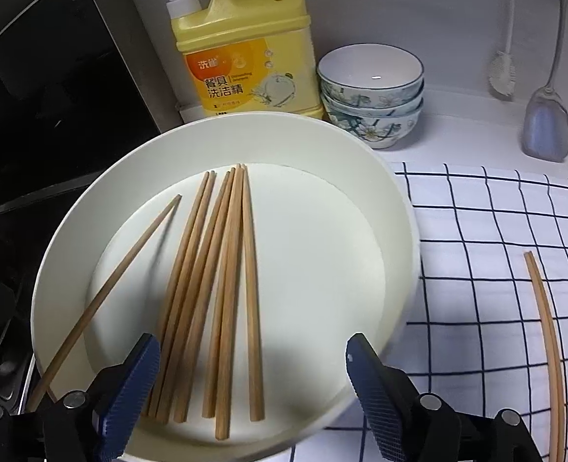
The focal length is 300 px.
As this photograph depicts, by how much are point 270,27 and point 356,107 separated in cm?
11.6

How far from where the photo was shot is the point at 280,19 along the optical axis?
0.244 m

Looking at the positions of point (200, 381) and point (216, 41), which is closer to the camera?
point (200, 381)

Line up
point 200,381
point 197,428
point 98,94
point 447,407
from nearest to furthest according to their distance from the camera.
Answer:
point 447,407
point 197,428
point 200,381
point 98,94

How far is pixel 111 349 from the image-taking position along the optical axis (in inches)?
8.01

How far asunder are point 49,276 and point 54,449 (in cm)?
21.7

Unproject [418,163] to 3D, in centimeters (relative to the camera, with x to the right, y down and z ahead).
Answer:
(14.3, -7.4, 29.4)

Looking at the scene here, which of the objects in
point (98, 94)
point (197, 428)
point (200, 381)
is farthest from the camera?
point (98, 94)

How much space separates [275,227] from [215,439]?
171 mm

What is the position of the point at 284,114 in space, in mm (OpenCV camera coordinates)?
(2, -106, 262)

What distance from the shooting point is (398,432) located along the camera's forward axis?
0.209 feet

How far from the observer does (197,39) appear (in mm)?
254

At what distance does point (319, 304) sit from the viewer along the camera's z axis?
8.18 inches

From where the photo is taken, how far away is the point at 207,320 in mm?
212

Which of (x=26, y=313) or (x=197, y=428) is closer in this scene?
(x=197, y=428)

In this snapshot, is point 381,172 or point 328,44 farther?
point 328,44

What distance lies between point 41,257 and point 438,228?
0.496 metres

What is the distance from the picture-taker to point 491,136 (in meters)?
0.343

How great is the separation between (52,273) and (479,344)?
1.171 ft

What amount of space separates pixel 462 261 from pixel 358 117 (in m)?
0.171

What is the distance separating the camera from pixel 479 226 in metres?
0.253

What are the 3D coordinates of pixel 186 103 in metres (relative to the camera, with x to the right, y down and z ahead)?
(-0.140, -0.195, 0.412)

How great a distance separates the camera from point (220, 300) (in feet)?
0.701
